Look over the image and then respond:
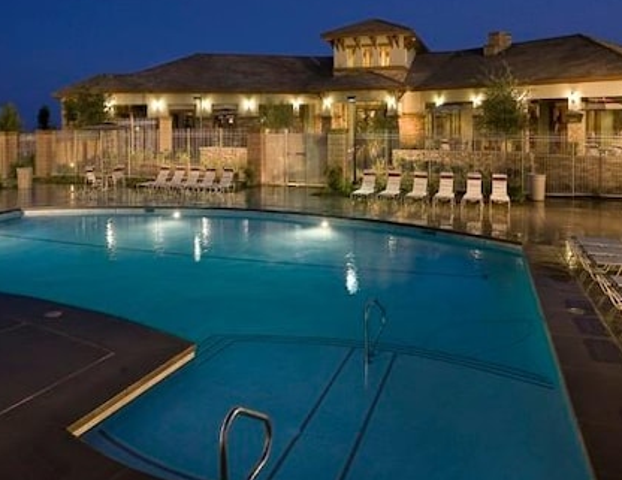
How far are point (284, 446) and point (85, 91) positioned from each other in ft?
92.9

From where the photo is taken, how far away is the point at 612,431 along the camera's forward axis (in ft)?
16.5

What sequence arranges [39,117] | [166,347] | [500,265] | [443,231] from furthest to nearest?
[39,117] → [443,231] → [500,265] → [166,347]

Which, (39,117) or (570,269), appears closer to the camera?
(570,269)

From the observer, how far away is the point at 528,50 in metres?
30.9

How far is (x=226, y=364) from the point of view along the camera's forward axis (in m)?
7.92

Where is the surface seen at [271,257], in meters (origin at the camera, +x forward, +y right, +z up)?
(13.95, -0.71, -0.32)

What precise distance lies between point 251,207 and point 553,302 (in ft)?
37.1

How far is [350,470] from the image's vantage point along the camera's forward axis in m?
5.50

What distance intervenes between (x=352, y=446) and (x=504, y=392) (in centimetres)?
183

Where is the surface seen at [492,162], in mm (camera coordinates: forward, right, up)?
(21504, 5051, 2164)

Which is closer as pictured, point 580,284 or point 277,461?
point 277,461

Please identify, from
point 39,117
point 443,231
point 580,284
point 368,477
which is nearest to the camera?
point 368,477

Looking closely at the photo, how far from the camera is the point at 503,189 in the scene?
17917 millimetres

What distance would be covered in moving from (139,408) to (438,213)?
12.5 metres

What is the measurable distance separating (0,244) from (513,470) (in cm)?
1262

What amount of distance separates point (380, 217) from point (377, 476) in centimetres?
1190

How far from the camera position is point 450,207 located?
18857mm

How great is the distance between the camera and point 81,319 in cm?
805

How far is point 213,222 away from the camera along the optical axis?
18.3 metres

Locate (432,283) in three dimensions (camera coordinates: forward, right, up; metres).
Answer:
(11.75, 1.85, -0.65)

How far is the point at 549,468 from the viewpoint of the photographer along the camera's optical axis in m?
5.36

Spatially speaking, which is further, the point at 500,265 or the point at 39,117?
the point at 39,117
